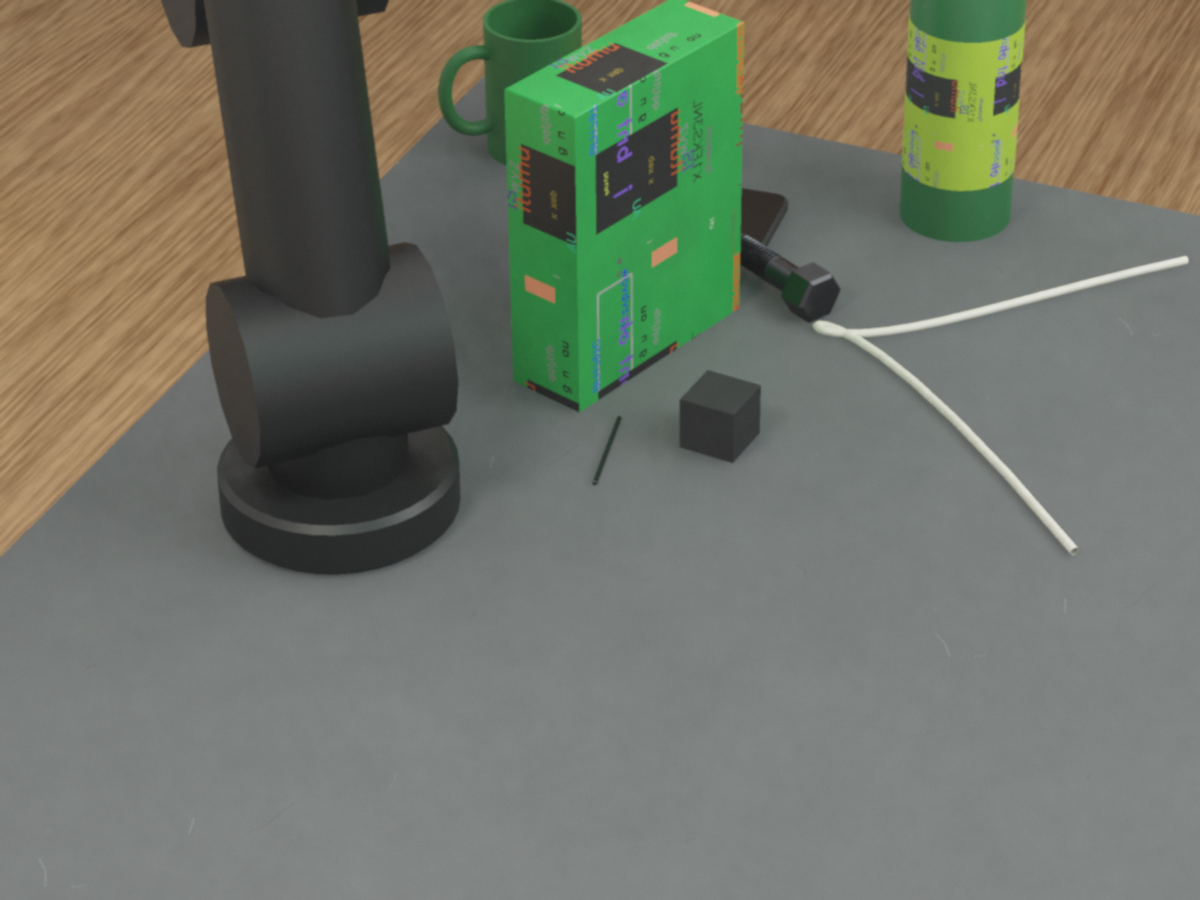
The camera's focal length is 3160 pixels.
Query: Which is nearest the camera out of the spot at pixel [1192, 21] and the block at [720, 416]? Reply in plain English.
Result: The block at [720, 416], it seems.
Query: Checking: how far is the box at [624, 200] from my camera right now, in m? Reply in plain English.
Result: Roughly 1.92 meters.
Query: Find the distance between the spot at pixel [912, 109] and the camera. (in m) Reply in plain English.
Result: About 2.10 meters.
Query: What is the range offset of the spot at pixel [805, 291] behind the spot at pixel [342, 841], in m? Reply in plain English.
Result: Approximately 0.39 meters.
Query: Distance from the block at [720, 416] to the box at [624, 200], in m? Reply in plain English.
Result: 0.14 meters or so.
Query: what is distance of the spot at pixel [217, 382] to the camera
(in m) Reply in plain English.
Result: Approximately 1.85 meters.
